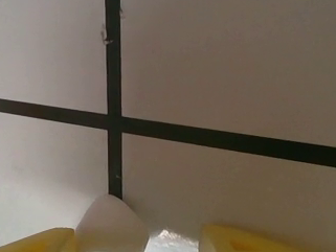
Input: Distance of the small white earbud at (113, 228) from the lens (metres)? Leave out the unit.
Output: 0.100
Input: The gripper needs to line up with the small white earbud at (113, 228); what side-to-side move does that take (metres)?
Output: 0.006 to the left
